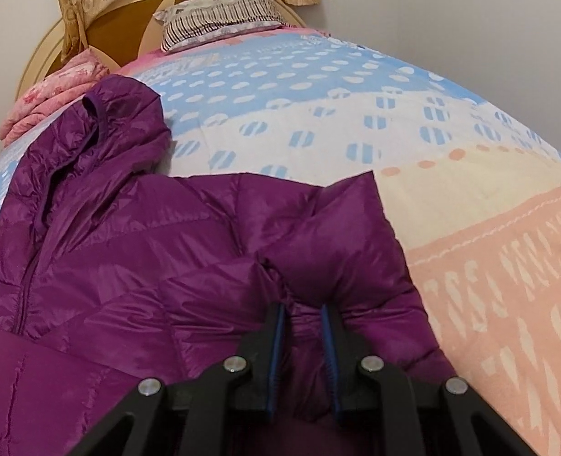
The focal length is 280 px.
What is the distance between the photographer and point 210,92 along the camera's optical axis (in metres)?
0.38

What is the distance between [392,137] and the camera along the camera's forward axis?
0.709ft

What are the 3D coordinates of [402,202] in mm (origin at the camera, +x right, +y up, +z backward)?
(75, 16, -161)

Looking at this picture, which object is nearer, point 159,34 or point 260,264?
point 260,264

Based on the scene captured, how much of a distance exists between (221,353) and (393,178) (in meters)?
0.15

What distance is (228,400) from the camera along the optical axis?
2.39 inches

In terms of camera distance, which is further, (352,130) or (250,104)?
(250,104)

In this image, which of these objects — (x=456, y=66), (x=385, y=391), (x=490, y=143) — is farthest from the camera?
(x=456, y=66)

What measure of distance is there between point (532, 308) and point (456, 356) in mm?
56

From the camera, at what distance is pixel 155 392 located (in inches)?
2.39

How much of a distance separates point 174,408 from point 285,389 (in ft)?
0.14

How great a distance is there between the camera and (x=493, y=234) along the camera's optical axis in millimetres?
132

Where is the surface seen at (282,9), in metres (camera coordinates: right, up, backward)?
(-0.014, 1.155, -1.151)

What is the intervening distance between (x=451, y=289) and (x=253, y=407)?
0.348 feet

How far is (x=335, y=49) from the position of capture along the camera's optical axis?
0.53m

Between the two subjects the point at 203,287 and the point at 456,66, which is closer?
the point at 203,287

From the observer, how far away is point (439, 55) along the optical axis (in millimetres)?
1080

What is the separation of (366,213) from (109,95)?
29.7 cm

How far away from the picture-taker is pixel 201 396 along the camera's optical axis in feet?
0.20

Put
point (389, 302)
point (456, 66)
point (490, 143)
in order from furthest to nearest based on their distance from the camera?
point (456, 66) → point (490, 143) → point (389, 302)

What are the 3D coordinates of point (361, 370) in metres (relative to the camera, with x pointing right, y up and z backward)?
(0.022, -0.039, -0.068)

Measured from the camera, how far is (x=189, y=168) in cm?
22.3

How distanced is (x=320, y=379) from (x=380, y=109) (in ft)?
0.87
